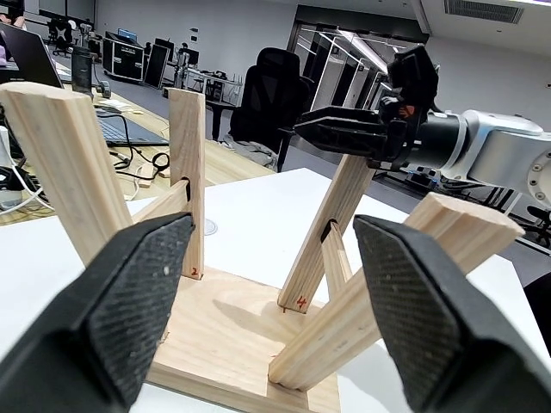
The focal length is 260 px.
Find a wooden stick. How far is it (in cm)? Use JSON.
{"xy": [52, 120], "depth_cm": 9.7}
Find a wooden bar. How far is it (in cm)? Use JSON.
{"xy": [350, 182], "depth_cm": 24.1}
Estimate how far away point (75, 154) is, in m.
0.107
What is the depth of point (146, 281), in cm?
6.8
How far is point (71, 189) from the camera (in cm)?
11.7
